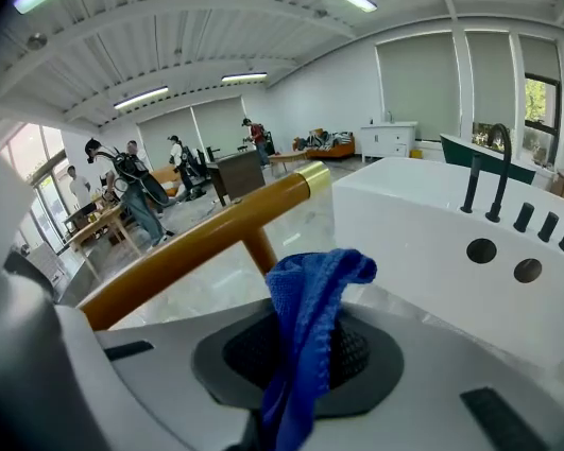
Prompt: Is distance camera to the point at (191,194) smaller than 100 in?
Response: no

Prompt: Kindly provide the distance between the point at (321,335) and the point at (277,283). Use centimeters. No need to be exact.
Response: 3 cm

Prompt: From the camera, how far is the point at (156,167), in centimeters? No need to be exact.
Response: 405 cm

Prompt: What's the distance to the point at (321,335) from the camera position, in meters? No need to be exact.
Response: 0.06 m

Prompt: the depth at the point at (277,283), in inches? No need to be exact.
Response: 3 in

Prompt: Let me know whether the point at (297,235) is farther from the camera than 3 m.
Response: no

